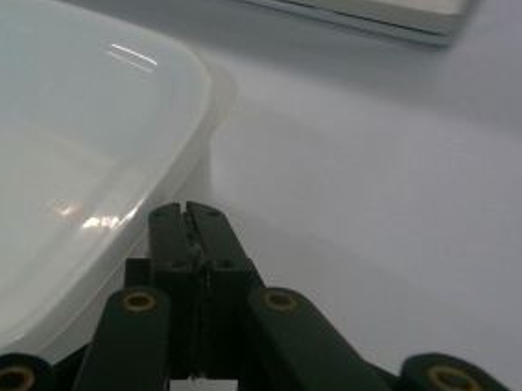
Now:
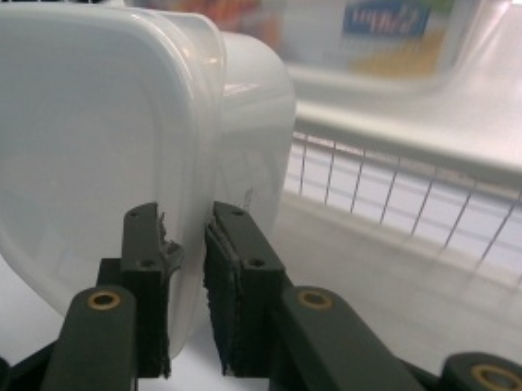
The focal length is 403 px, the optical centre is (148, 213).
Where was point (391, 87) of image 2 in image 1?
out of view
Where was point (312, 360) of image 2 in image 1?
on the gripper
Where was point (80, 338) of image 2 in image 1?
on the gripper
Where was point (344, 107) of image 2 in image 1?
out of view
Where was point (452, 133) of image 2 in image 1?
out of view
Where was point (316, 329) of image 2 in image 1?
on the gripper
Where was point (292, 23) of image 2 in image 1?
out of view
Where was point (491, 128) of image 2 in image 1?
out of view
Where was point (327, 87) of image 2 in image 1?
out of view
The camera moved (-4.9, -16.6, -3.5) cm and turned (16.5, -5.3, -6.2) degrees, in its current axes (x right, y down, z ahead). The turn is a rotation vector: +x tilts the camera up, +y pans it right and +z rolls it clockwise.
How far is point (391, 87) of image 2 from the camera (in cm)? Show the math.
Match in image 1: out of view, so can't triangulate
Depth ≈ 16.9 cm
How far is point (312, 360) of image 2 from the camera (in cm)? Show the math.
Match in image 1: it moves with the camera, so can't triangulate
Depth ≈ 5.6 cm
